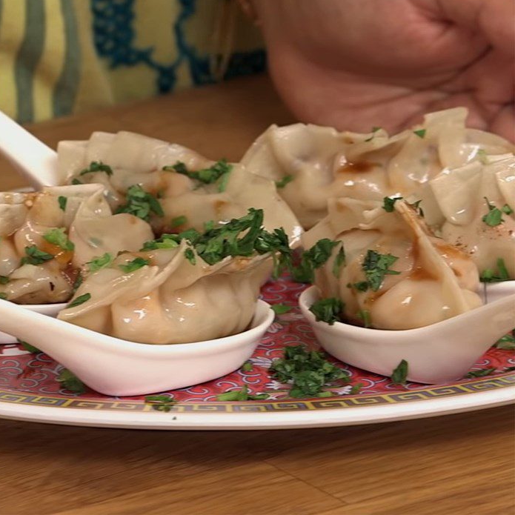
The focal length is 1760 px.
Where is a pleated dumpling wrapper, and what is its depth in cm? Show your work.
Location: (171, 183)
Endpoints: (58, 152), (296, 218)
Apparent size = √((296 − 58)² + (218 − 152)²) = 247 px
True size ≈ 8.3 cm
Depth = focal length × true size / apparent size = 1760 × 8.3 / 247 = 59.1 cm
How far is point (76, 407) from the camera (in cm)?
46.6
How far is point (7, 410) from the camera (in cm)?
46.2
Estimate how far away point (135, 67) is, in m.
0.88
